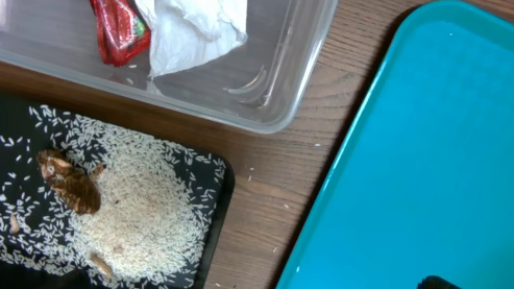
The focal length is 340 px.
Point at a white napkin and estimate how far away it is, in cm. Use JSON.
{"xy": [191, 9], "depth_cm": 26.4}
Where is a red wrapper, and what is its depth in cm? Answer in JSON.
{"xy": [124, 35], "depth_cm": 27.7}
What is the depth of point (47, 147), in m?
0.317
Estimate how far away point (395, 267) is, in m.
0.355
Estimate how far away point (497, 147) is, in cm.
33.2
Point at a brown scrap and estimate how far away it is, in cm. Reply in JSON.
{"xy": [73, 187], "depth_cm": 30.4}
